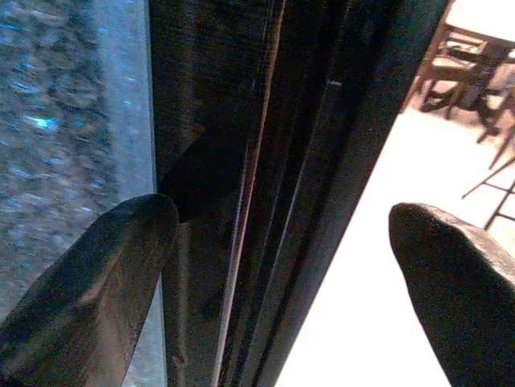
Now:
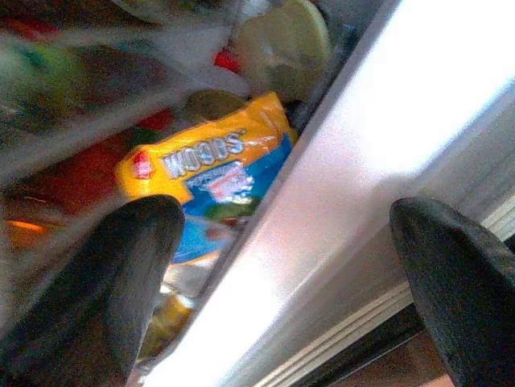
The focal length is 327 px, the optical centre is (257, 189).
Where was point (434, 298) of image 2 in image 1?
on the gripper
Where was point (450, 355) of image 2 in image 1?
on the gripper
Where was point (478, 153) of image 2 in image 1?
out of view
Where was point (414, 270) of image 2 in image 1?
on the gripper
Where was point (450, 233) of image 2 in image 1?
on the gripper
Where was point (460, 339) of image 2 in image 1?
on the gripper
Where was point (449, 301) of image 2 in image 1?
on the gripper
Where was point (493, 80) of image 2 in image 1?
out of view
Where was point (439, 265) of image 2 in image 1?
on the gripper
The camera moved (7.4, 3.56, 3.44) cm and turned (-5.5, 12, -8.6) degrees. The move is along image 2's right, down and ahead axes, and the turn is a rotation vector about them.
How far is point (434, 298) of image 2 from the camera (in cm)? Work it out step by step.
In image 1: it moves with the camera, so can't triangulate
Estimated depth ≈ 8.0 cm
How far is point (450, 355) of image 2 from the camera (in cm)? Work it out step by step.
In image 1: it moves with the camera, so can't triangulate
Estimated depth ≈ 7.2 cm
